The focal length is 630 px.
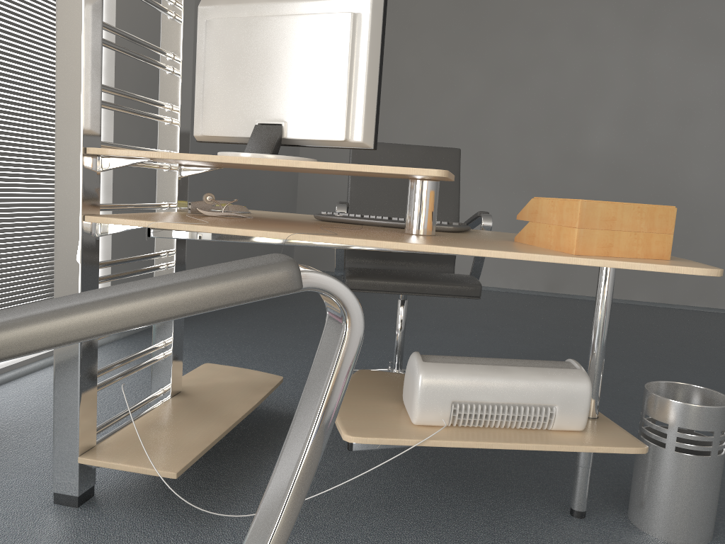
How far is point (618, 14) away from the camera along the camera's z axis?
5.37 m

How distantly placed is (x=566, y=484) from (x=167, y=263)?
1.40 m

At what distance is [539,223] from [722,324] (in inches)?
165

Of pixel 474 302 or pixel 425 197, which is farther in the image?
pixel 474 302

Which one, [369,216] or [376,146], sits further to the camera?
[369,216]

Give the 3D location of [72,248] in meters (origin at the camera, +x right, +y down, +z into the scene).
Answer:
(-0.69, -0.06, 1.49)

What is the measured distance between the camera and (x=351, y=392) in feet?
5.69

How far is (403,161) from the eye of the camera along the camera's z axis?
2.71 metres

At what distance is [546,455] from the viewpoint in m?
2.10

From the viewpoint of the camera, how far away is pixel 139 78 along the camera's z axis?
320 centimetres

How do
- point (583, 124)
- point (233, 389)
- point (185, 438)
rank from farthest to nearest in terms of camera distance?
point (583, 124) > point (233, 389) > point (185, 438)

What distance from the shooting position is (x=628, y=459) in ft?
6.95

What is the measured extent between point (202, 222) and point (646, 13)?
203 inches

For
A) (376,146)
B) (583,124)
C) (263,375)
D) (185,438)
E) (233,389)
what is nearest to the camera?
(376,146)

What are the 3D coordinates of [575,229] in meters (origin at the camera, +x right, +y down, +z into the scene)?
(0.45, -0.09, 1.32)

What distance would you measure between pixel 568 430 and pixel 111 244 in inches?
94.1

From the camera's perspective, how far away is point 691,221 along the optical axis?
5443 millimetres

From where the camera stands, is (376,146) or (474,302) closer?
(376,146)

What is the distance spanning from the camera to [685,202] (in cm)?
543

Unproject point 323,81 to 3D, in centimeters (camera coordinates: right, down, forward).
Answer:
(-9, -45, 148)

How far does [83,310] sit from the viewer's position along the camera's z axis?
359 mm

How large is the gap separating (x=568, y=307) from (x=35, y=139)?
405cm

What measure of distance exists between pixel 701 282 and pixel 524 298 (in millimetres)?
1563
